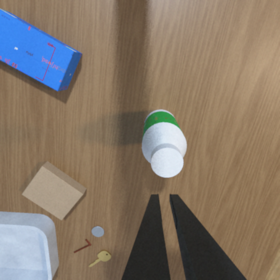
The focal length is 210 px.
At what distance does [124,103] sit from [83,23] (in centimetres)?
12.2

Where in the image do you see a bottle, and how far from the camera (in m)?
(163, 143), 0.205 m

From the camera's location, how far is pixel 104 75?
31.4 cm

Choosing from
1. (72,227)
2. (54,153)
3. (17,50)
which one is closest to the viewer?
(17,50)

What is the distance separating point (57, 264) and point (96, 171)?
0.22 meters

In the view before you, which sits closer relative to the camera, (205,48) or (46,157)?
(205,48)

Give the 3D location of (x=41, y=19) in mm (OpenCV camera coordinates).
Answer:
(-136, -167, 295)

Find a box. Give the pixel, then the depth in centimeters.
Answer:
[36,52], 27.5 centimeters

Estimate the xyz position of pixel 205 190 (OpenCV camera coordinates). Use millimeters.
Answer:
(111, 86, 365)

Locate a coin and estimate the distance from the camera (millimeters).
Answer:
(97, 231), 399 millimeters

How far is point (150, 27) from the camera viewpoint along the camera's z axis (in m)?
0.29

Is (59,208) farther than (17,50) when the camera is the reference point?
Yes

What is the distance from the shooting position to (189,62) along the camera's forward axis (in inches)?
11.94

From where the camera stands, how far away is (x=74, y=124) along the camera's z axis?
33.9 cm

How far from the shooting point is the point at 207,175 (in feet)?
1.17

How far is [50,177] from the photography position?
0.35 meters

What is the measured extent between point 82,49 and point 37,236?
0.35m

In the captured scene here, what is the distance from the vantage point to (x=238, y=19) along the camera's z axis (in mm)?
284

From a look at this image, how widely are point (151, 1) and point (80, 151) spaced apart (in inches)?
9.53

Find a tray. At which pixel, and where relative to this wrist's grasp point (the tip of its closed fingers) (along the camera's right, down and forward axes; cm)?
(27, 247), offset (-23.4, 17.4, 28.5)

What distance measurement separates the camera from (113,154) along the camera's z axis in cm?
35.2

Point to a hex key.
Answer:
[84, 247]
